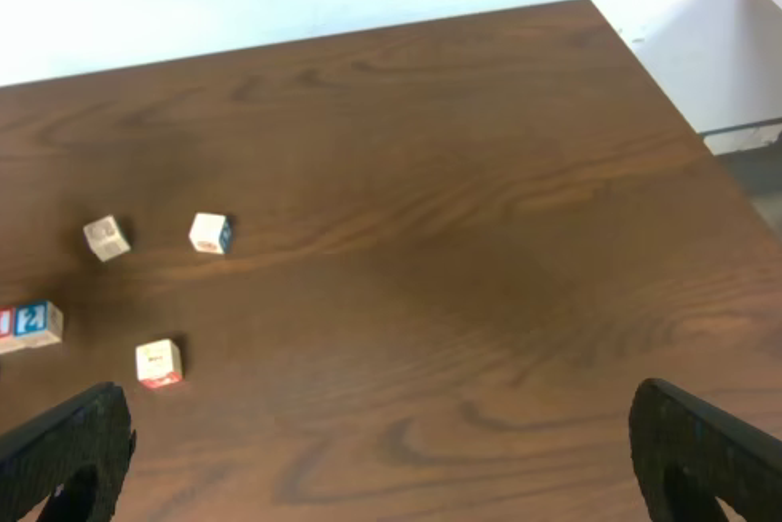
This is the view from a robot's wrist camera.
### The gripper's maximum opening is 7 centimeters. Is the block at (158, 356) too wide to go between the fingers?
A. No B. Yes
A

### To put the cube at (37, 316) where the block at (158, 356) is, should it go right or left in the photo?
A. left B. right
B

